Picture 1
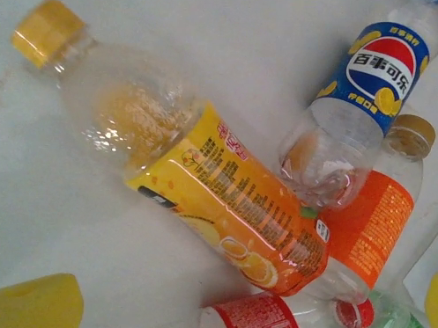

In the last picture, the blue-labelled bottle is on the right.
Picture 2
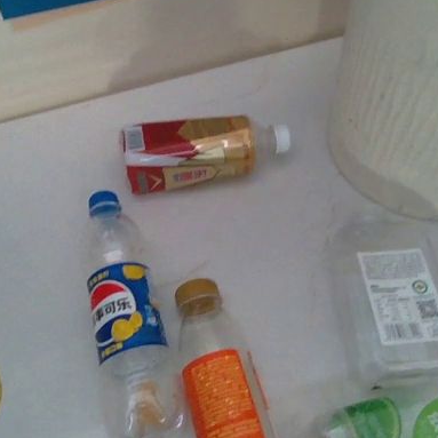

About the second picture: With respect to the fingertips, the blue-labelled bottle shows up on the left side of the frame.
